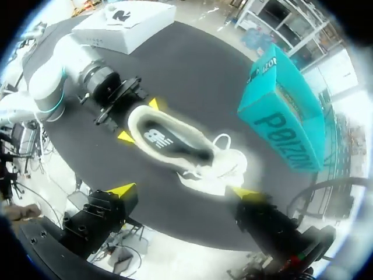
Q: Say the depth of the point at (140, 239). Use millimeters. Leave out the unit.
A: 719
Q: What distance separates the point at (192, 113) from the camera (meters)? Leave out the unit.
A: 0.310
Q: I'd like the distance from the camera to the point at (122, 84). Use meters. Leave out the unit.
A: 0.228
